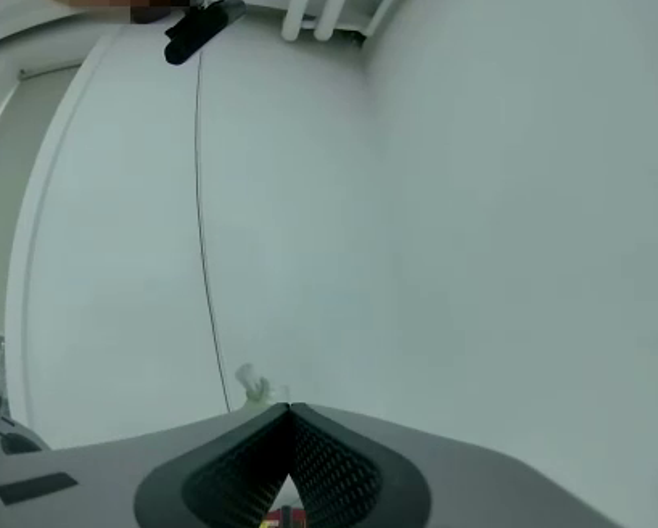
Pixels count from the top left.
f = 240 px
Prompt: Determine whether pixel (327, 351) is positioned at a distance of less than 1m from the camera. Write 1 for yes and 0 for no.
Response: 1

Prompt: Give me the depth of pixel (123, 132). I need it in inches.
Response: 27.6in or so.

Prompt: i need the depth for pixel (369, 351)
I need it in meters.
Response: The depth is 0.893m.

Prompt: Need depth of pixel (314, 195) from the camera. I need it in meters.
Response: Roughly 0.935m from the viewpoint.

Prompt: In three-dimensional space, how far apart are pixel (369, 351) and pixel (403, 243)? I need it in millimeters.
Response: roughly 445mm

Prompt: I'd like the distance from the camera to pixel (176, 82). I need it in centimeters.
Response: Close to 81.5cm.

